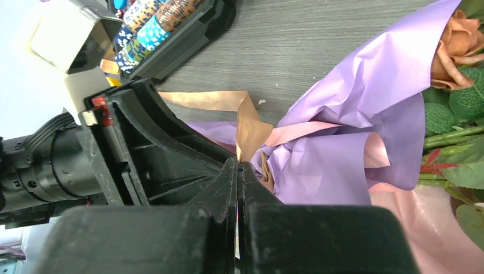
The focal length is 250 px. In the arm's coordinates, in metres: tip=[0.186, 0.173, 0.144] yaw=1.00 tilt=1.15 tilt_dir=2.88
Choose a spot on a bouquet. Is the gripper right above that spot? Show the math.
Bouquet: pixel (375, 141)
Spot straight below the gripper: (280, 169)
Error right in the image ≈ 0.069 m
Error up in the image ≈ 0.017 m
Image right, in the arm's axes = (cos(yaw), sin(yaw)) = (cos(1.00), sin(1.00)) = (0.540, 0.841)
Image up, in the arm's axes = (-sin(yaw), cos(yaw)) = (-0.841, 0.540)
Move = error right × image right + error up × image up = 0.069 × (0.540, 0.841) + 0.017 × (-0.841, 0.540) = (0.023, 0.067) m
Goal = tip + move = (0.186, 0.173) + (0.023, 0.067) = (0.209, 0.240) m
Length of the move = √(0.023² + 0.067²) = 0.071 m
Lined up (within 0.02 m)? 0.071 ≥ 0.02, so no
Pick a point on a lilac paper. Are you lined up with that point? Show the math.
Lilac paper: pixel (367, 98)
Spot straight below the gripper: (280, 169)
Error right in the image ≈ 0.068 m
Error up in the image ≈ 0.042 m
Image right, in the arm's axes = (cos(yaw), sin(yaw)) = (cos(1.00), sin(1.00)) = (0.540, 0.841)
Image up, in the arm's axes = (-sin(yaw), cos(yaw)) = (-0.841, 0.540)
Move = error right × image right + error up × image up = 0.068 × (0.540, 0.841) + 0.042 × (-0.841, 0.540) = (0.001, 0.080) m
Goal = tip + move = (0.186, 0.173) + (0.001, 0.080) = (0.187, 0.253) m
Length of the move = √(0.001² + 0.080²) = 0.080 m
Lined up (within 0.02 m)? 0.080 ≥ 0.02, so no
